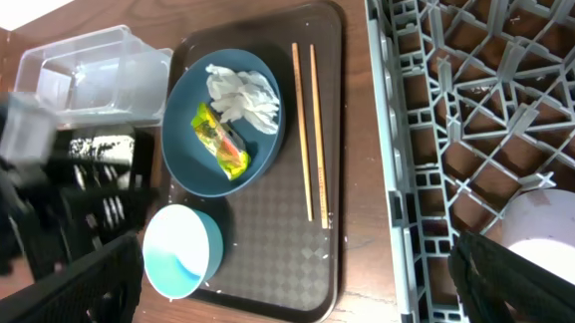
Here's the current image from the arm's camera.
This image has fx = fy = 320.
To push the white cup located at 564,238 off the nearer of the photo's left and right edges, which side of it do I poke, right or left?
left
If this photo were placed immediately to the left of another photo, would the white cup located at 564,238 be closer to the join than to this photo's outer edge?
yes
